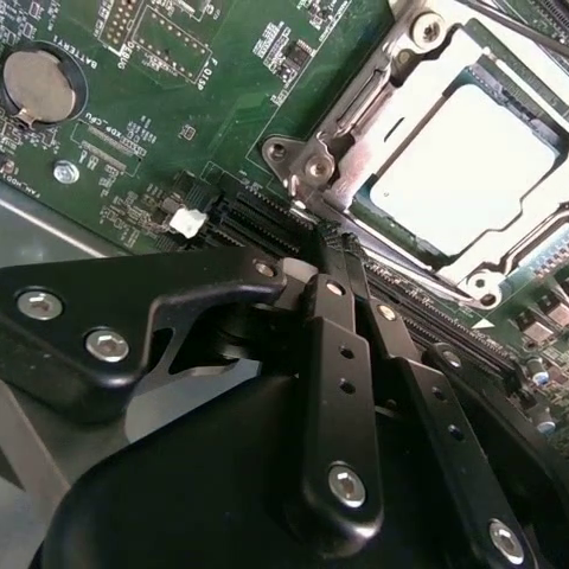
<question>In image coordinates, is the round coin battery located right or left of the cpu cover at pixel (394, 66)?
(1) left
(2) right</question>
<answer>(1) left</answer>
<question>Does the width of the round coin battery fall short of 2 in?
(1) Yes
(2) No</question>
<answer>(1) Yes</answer>
